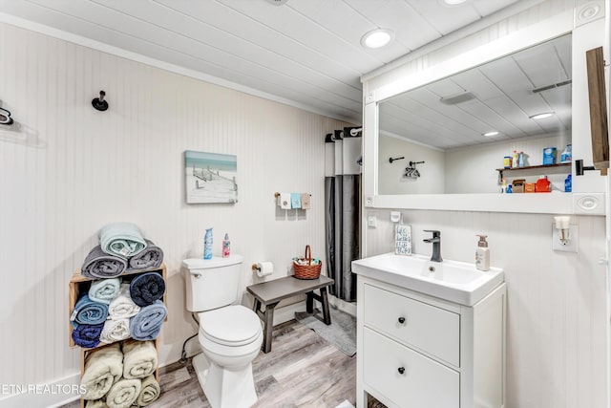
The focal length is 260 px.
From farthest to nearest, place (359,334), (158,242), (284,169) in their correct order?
(284,169), (158,242), (359,334)

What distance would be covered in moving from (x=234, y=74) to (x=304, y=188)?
1223 mm

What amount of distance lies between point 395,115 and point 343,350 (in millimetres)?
1866

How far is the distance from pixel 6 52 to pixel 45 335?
63.2 inches

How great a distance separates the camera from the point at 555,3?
122 cm

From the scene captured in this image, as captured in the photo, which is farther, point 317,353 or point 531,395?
point 317,353

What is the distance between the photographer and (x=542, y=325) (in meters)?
1.27

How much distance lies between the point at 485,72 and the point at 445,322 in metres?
1.34

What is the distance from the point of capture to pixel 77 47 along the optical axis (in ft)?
5.24

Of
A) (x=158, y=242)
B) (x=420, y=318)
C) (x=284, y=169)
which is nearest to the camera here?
(x=420, y=318)

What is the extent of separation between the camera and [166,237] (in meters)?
1.92

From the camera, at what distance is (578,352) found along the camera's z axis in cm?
118

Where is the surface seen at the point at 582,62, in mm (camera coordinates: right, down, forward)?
(1209, -616, 1136)

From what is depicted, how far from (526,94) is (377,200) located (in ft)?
3.32

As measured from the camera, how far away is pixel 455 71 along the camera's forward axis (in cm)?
154

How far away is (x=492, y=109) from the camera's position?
4.76 feet

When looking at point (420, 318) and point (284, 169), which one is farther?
point (284, 169)

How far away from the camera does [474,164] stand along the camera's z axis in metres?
1.51

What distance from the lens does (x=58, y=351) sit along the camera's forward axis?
5.12 ft

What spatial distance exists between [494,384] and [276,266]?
1760 millimetres

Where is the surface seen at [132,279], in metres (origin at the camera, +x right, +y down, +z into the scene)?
(-1.08, 0.47, 1.63)

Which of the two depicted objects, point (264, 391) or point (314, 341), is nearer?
point (264, 391)

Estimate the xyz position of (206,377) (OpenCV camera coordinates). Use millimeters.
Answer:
(-651, 1144, 1715)
